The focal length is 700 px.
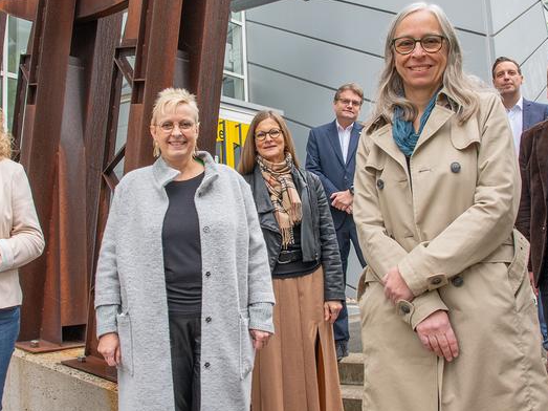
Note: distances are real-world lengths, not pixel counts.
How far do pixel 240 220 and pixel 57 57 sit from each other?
2.42 metres

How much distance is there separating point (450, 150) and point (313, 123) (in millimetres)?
13147

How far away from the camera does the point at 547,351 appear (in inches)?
199

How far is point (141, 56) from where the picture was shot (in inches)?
162

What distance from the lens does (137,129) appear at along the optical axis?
400 centimetres

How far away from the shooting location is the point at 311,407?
395cm

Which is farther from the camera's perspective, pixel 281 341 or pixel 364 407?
pixel 281 341

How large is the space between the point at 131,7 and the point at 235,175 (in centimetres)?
180

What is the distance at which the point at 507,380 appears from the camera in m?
2.21

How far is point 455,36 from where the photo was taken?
2.48 meters

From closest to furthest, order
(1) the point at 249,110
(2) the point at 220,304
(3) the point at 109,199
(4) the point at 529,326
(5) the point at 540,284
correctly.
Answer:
(4) the point at 529,326 < (2) the point at 220,304 < (5) the point at 540,284 < (3) the point at 109,199 < (1) the point at 249,110

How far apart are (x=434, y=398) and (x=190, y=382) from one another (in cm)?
124

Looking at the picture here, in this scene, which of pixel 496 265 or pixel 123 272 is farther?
pixel 123 272

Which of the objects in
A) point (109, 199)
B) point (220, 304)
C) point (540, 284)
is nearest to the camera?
point (220, 304)

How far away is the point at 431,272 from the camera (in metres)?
2.24

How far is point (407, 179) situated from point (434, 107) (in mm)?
275

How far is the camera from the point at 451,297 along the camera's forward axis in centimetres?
230

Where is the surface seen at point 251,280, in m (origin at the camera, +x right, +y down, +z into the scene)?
(-0.10, 0.35, 3.24)

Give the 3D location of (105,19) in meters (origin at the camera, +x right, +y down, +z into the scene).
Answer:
(-1.25, -1.37, 5.18)

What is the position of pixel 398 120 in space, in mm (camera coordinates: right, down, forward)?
(452, -309, 2532)

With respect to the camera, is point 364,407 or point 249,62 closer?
point 364,407

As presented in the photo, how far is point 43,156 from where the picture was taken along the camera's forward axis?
482cm

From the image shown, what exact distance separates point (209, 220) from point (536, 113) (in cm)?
287
